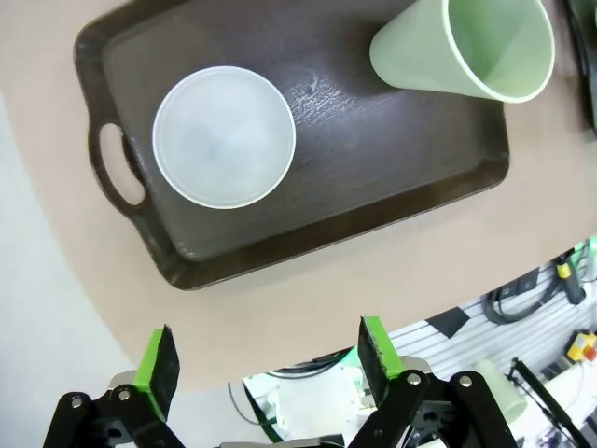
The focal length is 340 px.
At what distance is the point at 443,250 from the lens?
373mm

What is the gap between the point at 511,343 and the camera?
2.133 feet

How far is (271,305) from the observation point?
37.9 centimetres

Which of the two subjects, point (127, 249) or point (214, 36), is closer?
point (214, 36)

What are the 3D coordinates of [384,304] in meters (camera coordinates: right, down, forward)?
(0.113, 0.089, 0.392)

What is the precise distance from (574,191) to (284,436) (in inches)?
23.78

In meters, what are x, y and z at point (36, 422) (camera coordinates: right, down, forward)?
(-1.784, 1.341, 1.606)

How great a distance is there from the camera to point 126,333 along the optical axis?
0.380 metres

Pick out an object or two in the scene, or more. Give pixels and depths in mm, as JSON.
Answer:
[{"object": "white bowl", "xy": [225, 137], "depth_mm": 295}]

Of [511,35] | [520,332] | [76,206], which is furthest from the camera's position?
[520,332]

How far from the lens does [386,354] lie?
114 millimetres

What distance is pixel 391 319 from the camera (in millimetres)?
401

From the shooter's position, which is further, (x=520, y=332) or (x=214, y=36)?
(x=520, y=332)

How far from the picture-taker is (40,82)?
10.47 inches

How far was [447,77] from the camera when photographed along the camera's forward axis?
0.559 feet

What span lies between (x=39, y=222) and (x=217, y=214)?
1280 mm

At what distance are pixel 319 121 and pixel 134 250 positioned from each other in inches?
9.24

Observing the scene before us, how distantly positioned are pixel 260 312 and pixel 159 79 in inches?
10.64
